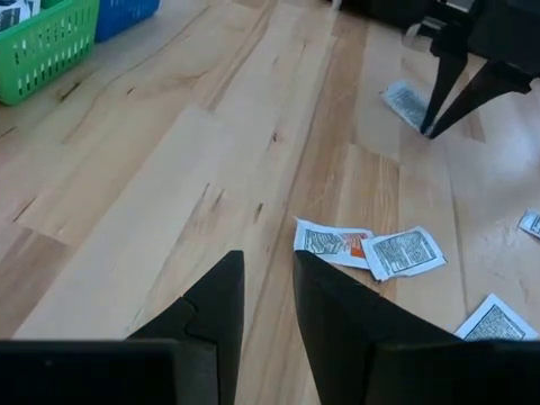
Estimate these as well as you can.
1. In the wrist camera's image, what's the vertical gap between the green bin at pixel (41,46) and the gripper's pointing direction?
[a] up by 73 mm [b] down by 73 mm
[a] up by 73 mm
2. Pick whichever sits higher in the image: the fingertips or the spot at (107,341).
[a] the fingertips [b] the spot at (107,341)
[a] the fingertips
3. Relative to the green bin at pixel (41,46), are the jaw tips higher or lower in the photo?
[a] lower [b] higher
[a] lower
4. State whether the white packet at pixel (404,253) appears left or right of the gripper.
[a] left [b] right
[b] right
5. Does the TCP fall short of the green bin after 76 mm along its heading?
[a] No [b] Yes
[b] Yes
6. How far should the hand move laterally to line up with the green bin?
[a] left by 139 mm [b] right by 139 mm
[a] left by 139 mm
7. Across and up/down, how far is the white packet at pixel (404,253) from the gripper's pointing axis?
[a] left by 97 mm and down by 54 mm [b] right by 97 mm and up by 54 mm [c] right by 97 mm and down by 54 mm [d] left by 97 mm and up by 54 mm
[c] right by 97 mm and down by 54 mm
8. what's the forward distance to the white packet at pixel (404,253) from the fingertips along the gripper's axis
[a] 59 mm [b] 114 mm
[b] 114 mm
